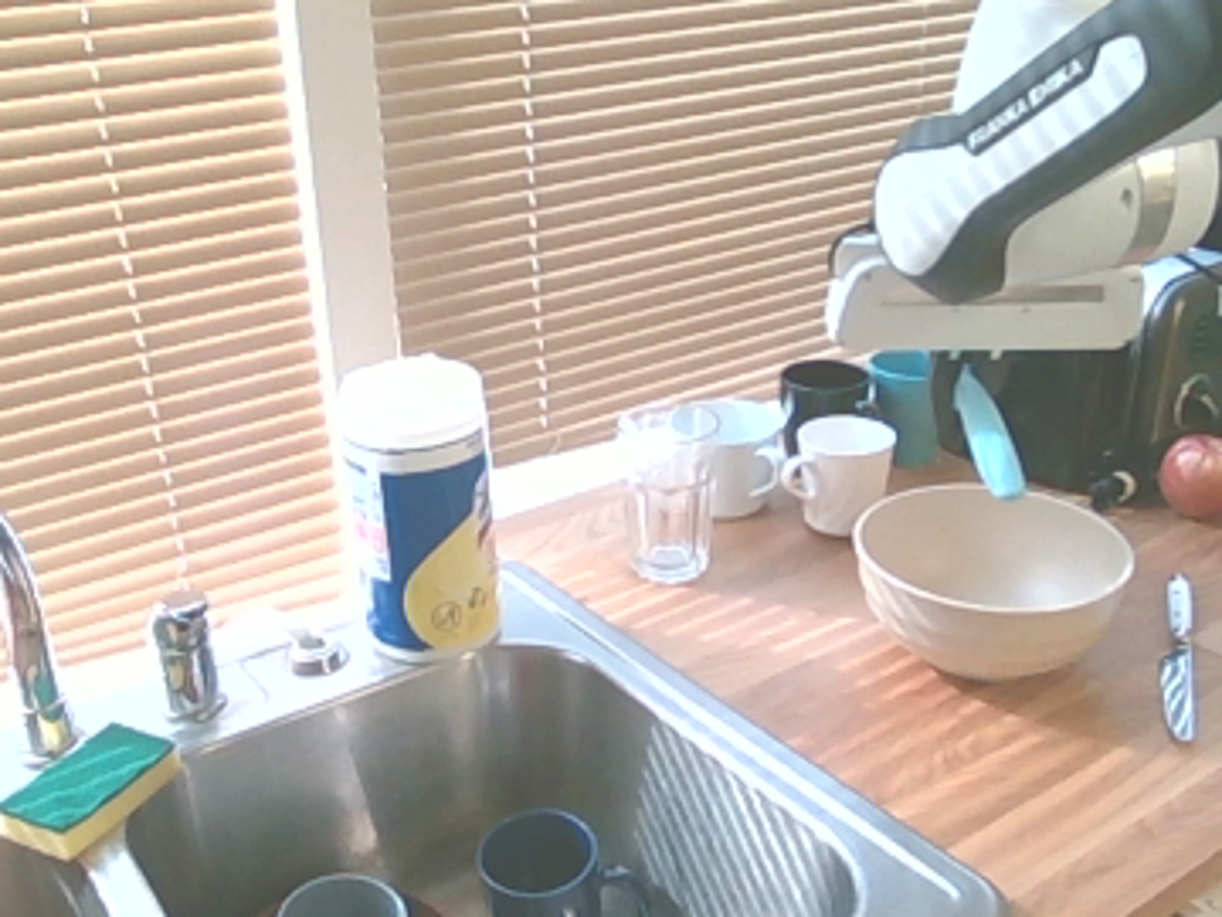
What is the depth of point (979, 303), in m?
0.861
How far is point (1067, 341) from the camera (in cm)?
87.7
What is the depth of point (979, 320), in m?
0.869
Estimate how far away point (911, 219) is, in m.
0.681
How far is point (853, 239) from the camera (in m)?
0.847
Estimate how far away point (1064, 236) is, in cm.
67.3
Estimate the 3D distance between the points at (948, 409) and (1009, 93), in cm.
35.8
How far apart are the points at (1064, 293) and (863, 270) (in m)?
0.131
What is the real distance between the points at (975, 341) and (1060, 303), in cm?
5.6
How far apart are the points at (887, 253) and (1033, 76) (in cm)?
13.4
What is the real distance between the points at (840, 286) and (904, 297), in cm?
4.3
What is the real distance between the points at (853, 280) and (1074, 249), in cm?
18.2
